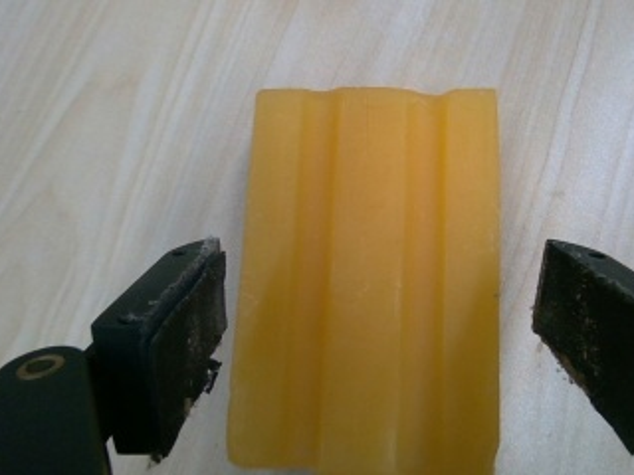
- the ridged orange block seen at (369, 276) distance from lens (metres): 0.114
- pixel (333, 392) camera range (metres): 0.110
- pixel (633, 40) distance from lens (metres): 0.144
- pixel (177, 151) depth (metres): 0.164
- pixel (466, 147) depth (from camera) (metres): 0.115
- pixel (60, 82) distance from lens (metres): 0.177
